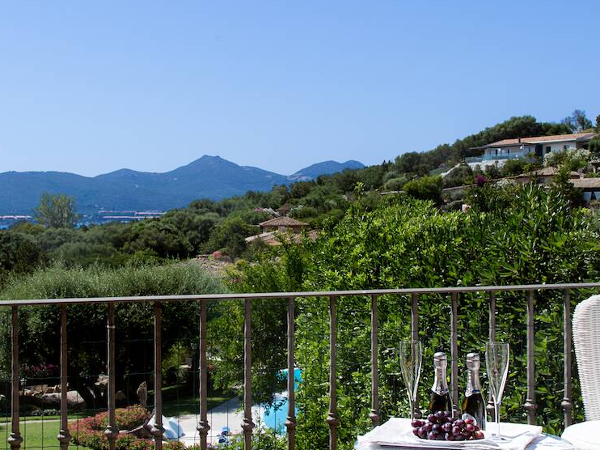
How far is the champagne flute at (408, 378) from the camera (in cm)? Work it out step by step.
Edge pixels: (409, 339), (414, 418)
Actual span ~ 22.8 cm
Span in pixels = sqrt((414 - 409)**2 + (418 - 339)**2) = 79 px
Focal length ~ 920 px
Depth = focal length * actual span / span in pixels = 920 * 22.8 / 79 = 265.5 cm
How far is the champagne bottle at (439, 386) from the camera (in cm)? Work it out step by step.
Edge pixels: (439, 351), (439, 413)
Actual span ~ 17.2 cm
Span in pixels = 413 - 351 = 62 px
Depth = focal length * actual span / span in pixels = 920 * 17.2 / 62 = 255.2 cm
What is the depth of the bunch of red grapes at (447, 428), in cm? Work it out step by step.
Edge pixels: (411, 426), (480, 426)
Actual span ~ 18.3 cm
Span in pixels = 480 - 411 = 69 px
Depth = focal length * actual span / span in pixels = 920 * 18.3 / 69 = 244.0 cm
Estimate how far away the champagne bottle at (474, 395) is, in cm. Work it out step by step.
Edge pixels: (478, 352), (478, 424)
Actual span ~ 20.3 cm
Span in pixels = 424 - 352 = 72 px
Depth = focal length * actual span / span in pixels = 920 * 20.3 / 72 = 259.4 cm
